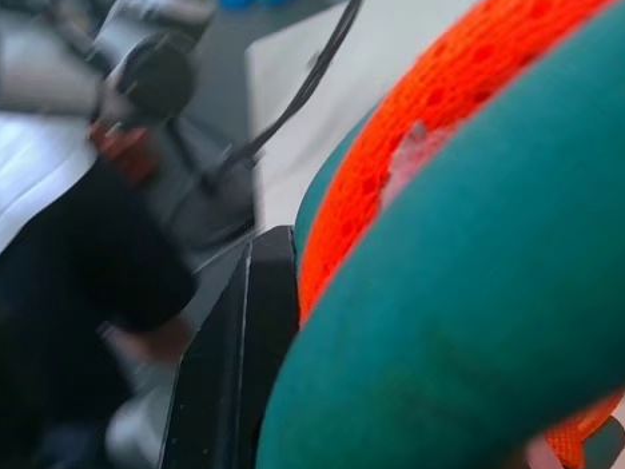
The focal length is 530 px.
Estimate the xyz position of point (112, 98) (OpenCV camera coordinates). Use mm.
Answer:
(-146, -100, 374)

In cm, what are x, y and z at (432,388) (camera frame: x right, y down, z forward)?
(1.0, 1.3, 4.7)

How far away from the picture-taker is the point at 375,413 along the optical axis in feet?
0.16

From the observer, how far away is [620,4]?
0.142ft

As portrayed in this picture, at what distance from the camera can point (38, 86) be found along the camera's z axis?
33.5 cm

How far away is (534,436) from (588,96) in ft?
0.10

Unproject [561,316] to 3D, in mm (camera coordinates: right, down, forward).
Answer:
(20, 6, 43)

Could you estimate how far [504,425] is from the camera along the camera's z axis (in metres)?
0.05

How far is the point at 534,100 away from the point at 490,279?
15 mm

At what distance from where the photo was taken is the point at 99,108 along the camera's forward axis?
372 millimetres

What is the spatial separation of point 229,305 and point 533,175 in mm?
42

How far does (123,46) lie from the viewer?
14.57 inches

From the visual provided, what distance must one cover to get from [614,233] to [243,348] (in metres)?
0.04

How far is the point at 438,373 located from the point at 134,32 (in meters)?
0.39

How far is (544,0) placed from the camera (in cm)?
5.4

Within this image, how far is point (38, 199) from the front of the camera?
0.63 meters

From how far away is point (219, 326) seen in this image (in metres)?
0.07
